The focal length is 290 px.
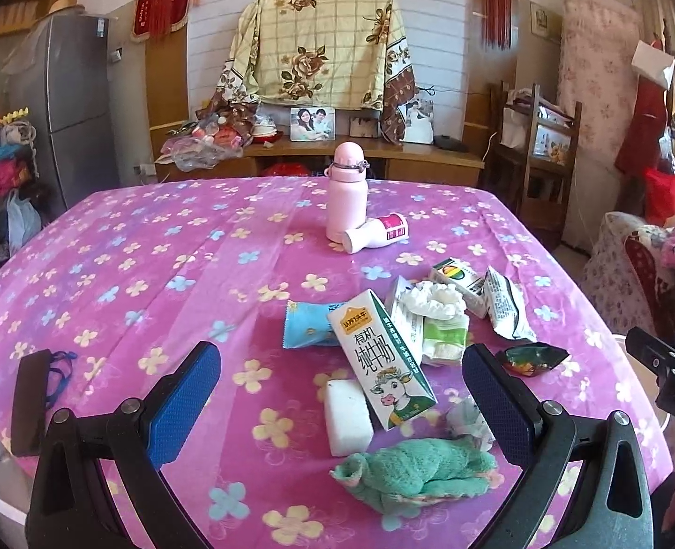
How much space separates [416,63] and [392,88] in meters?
0.359

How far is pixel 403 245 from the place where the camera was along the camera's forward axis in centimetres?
50.1

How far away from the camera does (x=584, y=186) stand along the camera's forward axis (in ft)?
3.878

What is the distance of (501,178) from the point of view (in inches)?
58.18

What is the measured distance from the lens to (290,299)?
1.244 ft

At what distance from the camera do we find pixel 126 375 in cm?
25.5

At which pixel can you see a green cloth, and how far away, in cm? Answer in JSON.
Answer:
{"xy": [416, 477], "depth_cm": 15.6}

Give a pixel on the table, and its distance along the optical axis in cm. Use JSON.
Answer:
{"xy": [168, 261], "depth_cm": 44.3}

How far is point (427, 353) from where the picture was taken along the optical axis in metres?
0.285

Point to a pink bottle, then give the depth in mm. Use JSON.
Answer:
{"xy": [347, 193], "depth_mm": 445}

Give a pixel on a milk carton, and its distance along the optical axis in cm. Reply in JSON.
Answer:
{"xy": [381, 360], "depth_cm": 23.1}

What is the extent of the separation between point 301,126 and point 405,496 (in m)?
1.650

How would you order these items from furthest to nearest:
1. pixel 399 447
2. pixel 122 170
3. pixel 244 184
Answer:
pixel 122 170, pixel 244 184, pixel 399 447

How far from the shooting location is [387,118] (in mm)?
1335

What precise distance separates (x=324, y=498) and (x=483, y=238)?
533 millimetres

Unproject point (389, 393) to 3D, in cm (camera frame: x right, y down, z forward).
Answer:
(4.2, 9.7, 21.8)

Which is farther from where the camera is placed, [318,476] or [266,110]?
[266,110]

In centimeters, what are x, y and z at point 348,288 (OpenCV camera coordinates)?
(1.6, 2.0, 39.9)

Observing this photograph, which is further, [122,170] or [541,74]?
[122,170]

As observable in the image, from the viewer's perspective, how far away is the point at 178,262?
44.4 centimetres

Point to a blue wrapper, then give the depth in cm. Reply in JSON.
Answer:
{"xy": [306, 331], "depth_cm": 30.2}

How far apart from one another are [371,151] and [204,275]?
1225mm

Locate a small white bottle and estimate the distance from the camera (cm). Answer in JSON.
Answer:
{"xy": [376, 238], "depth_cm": 46.4}
